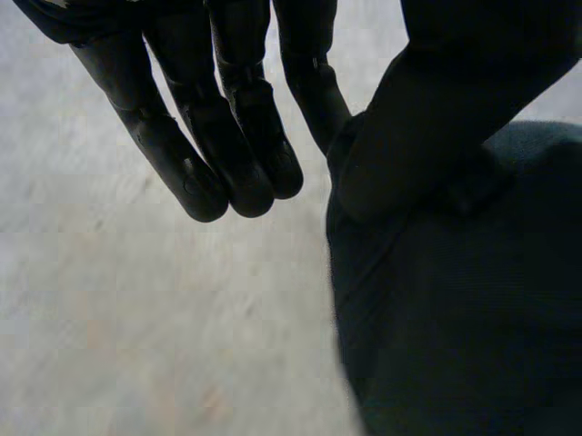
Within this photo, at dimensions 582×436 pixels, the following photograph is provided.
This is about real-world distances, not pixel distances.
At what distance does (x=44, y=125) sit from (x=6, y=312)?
0.717 ft

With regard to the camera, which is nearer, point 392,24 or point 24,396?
point 24,396

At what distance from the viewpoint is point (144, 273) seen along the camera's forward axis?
1.312 feet

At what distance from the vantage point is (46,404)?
36.2 cm

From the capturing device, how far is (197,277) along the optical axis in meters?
0.405

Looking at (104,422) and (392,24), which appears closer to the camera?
(104,422)

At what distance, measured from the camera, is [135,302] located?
39.2 centimetres

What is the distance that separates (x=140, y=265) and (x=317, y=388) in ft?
0.788

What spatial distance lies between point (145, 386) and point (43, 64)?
16.28 inches

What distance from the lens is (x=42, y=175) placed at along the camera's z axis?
0.414 metres

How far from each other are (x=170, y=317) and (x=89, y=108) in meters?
0.277

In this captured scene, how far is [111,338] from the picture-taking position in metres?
0.382

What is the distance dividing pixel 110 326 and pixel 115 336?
0.039 ft

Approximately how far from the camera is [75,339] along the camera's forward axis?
37.8 centimetres

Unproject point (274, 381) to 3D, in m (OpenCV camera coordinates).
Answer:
(-0.019, 0.176, 0.387)

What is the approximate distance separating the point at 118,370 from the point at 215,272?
0.143 m

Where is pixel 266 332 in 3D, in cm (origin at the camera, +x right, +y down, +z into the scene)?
(-2.8, 12.5, 39.8)

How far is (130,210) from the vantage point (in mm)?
415

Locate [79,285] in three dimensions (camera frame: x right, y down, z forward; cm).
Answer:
(-23.4, 7.1, 39.0)

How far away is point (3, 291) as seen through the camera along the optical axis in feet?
1.251
